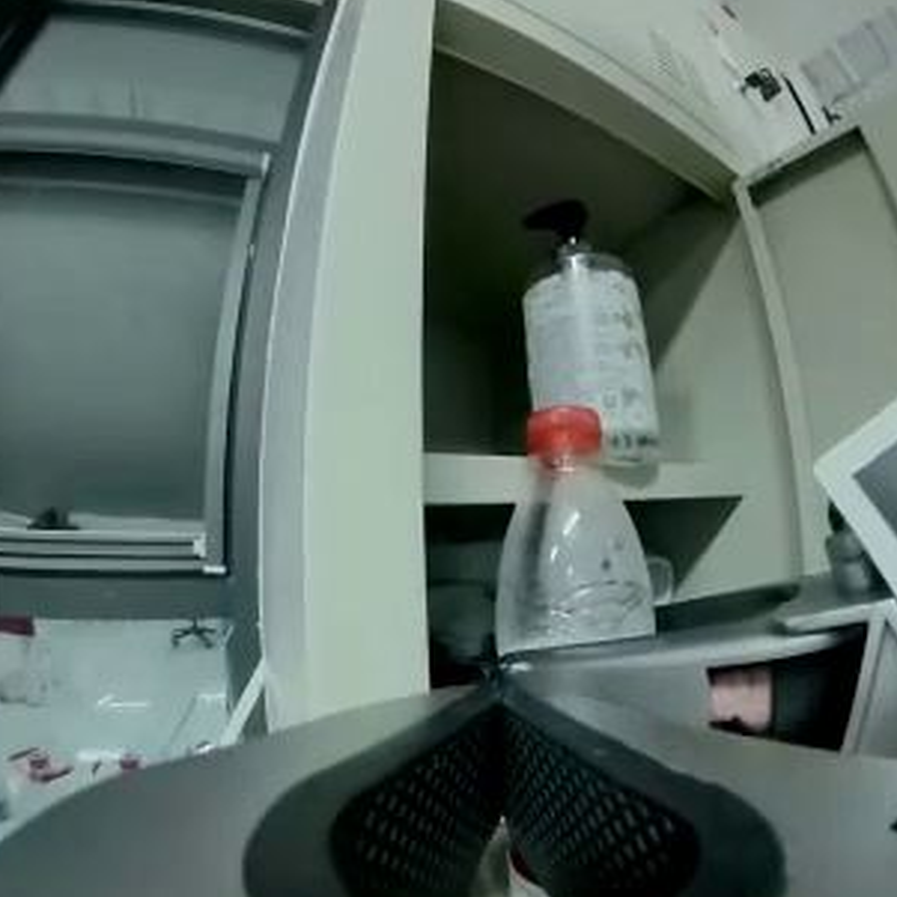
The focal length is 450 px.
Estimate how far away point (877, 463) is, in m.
0.070
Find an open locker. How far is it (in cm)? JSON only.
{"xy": [350, 296], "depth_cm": 11.2}
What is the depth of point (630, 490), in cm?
23.6
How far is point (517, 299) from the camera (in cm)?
51.3
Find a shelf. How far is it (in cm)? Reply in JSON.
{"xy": [472, 481], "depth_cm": 18.5}
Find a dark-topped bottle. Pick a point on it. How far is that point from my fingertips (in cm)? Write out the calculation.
Where the fingertips would meet: pixel (535, 665), depth: about 11.0 cm
Dark-topped bottle: pixel (591, 350), depth: about 22.5 cm
Forward = object depth - fingertip depth = 22.5 - 11.0 = 11.5 cm
Right of the fingertips: about 3.6 cm
Down from the fingertips: about -11.0 cm
Distance = sqrt(forward^2 + right^2 + down^2) = sqrt(11.5^2 + 3.6^2 + (-11.0)^2) = 16.3 cm
